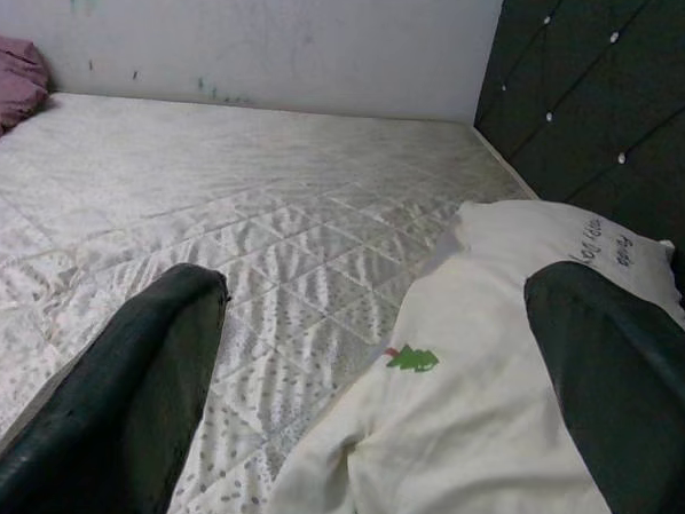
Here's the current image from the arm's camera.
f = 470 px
the spot at pixel (589, 379) depth from viewpoint (mm): 82
the spot at pixel (150, 340) camera range (mm): 69
depth order the spot at pixel (652, 273) vs the spot at pixel (12, 56) - farther: spot at pixel (12, 56)
camera depth of the spot at pixel (583, 412) (mm): 84
